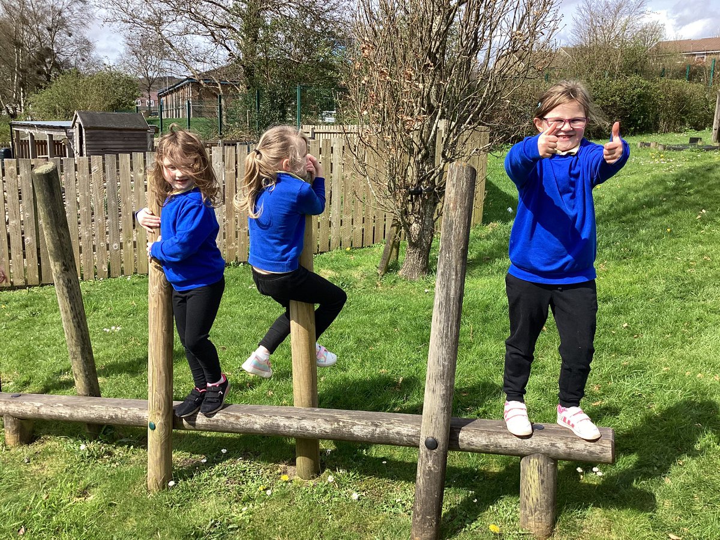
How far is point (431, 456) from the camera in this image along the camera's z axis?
9.00ft

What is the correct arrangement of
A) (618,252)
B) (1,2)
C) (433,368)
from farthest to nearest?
(1,2)
(618,252)
(433,368)

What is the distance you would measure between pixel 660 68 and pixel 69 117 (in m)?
29.9

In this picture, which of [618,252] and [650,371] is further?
[618,252]

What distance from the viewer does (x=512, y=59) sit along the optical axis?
6.18m

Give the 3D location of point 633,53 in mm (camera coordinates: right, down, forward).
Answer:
(10914, -8619, 22812)

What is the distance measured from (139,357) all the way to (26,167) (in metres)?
3.46

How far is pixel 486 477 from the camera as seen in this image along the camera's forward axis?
131 inches

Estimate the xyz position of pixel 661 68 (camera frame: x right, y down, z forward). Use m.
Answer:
(12.81, -8.55, 24.33)

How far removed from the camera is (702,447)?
3363 millimetres

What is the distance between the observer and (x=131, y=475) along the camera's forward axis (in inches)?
133

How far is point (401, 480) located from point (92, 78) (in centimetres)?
3560

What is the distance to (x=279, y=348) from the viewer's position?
4.96 metres

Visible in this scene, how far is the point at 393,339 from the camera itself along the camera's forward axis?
5102mm

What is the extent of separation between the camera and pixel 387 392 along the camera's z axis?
4250 mm

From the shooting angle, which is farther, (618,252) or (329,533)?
(618,252)

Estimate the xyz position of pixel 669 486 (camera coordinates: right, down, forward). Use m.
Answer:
(1.68, 1.17, 3.10)

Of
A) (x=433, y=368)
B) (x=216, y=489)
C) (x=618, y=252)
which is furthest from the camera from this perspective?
(x=618, y=252)

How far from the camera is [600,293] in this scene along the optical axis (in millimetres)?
5754

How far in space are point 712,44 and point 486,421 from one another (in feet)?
249

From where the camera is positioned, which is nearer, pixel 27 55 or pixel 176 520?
pixel 176 520

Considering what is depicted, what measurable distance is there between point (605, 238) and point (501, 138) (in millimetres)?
1874

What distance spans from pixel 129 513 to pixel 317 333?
4.65 ft
